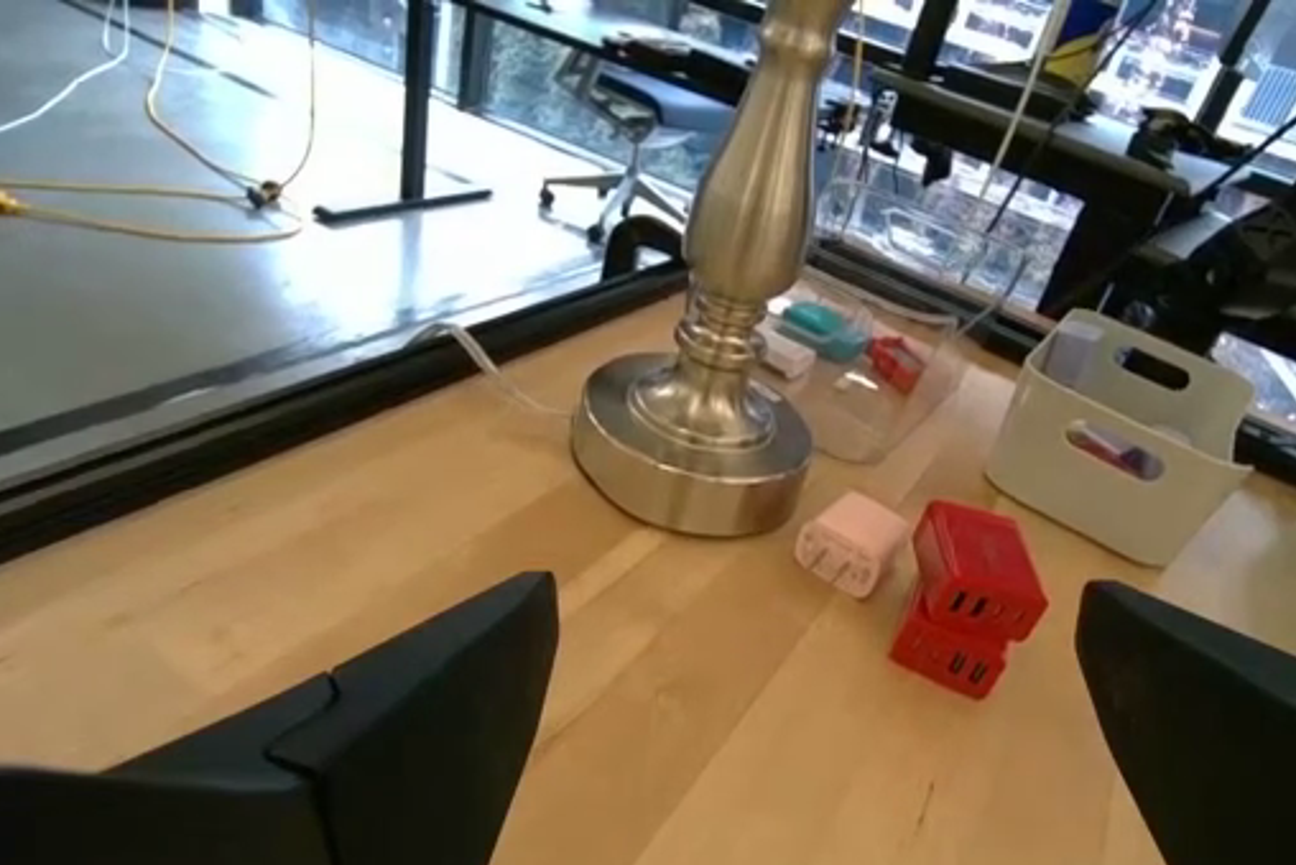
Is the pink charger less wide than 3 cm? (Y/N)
N
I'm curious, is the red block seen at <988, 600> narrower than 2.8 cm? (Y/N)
N
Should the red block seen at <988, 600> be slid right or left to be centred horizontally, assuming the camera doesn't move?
Left
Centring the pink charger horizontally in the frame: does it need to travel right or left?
Left
